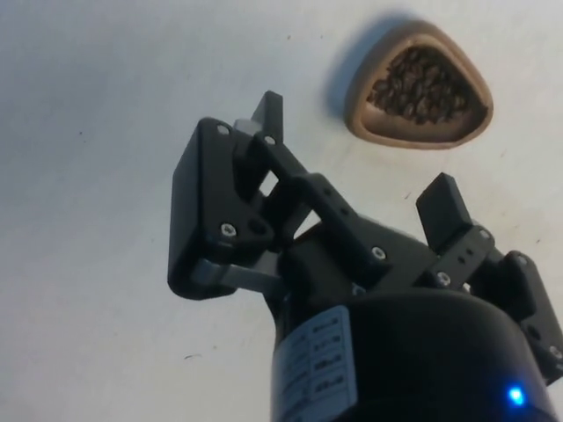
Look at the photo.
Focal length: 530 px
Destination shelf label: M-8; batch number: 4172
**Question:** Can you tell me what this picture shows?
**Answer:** A black robotic gripper reaches over a pale surface toward a small brown dish filled with what look like coffee beans.

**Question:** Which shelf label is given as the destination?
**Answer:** The destination shelf label is M-8.

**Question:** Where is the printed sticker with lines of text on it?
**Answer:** On the black gripper body

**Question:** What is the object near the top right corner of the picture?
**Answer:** It's a small brown bowl with a rounded triangular shape, holding dark beans.

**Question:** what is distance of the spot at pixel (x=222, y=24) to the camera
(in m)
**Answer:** 0.309 m

